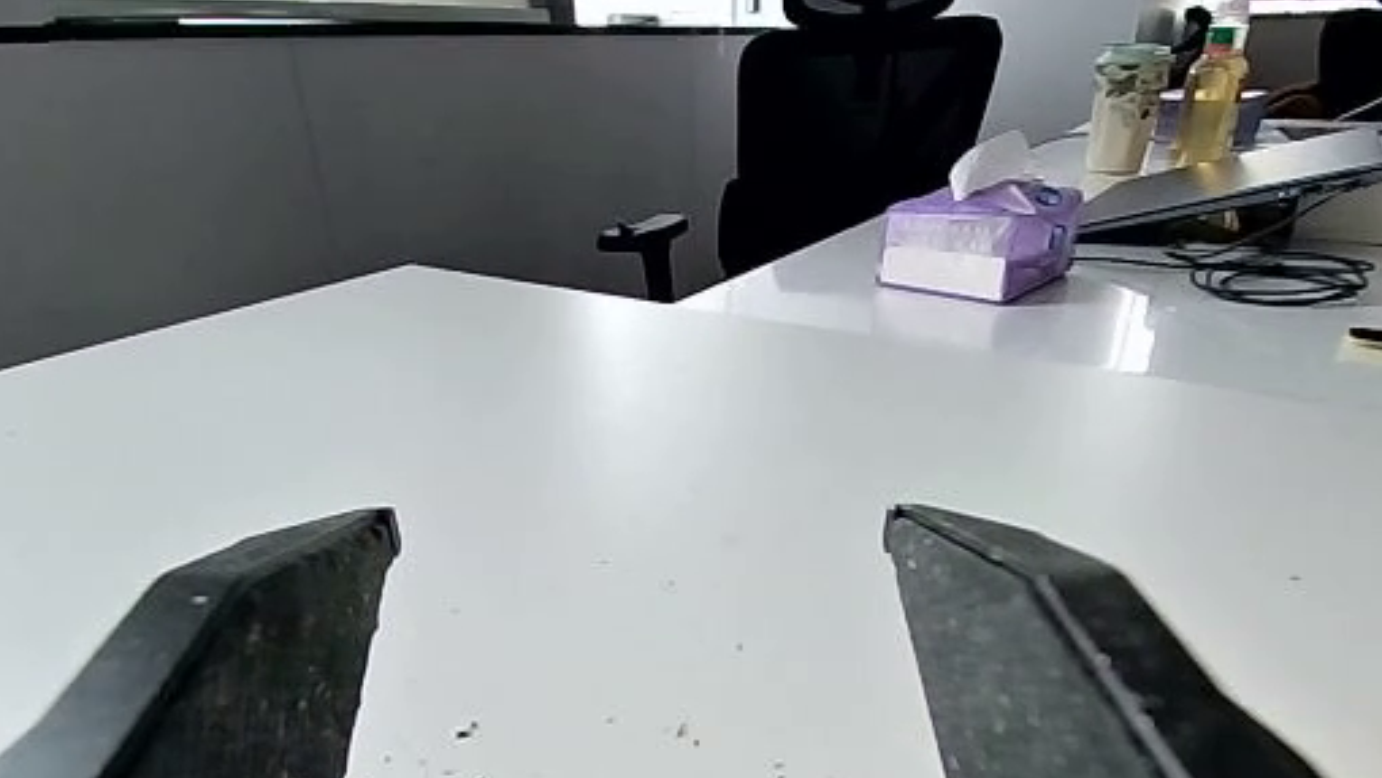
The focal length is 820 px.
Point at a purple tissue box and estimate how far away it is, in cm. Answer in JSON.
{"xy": [998, 245], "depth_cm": 54.7}
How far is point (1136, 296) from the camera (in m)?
0.565
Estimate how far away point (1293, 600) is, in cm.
25.4
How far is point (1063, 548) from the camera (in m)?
0.076
